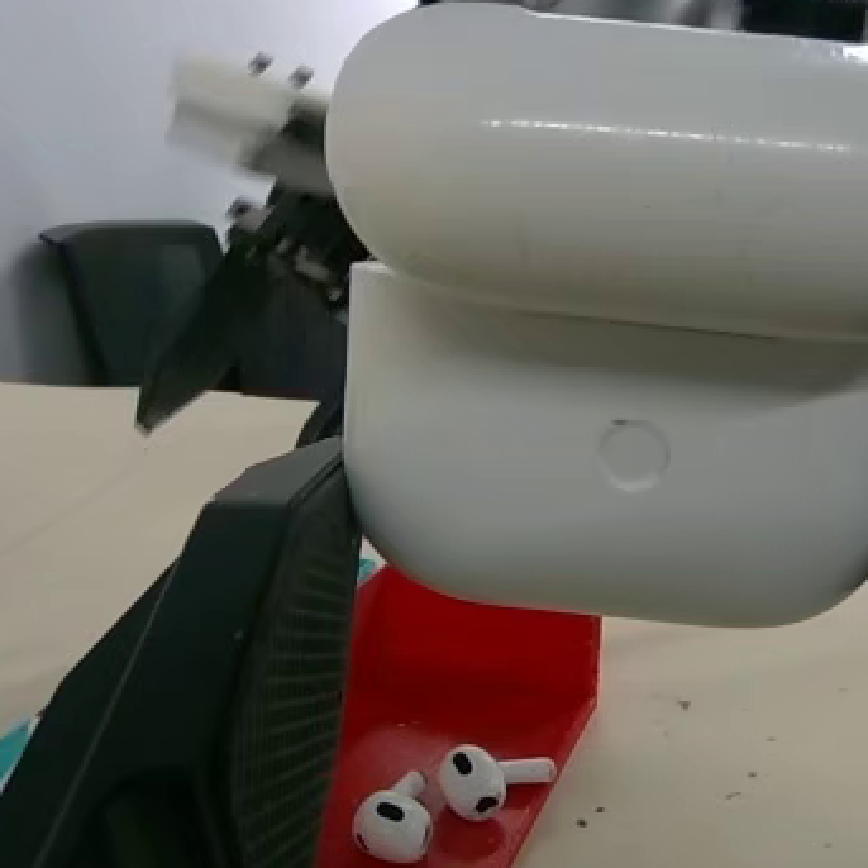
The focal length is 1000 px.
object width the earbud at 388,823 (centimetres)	1.8
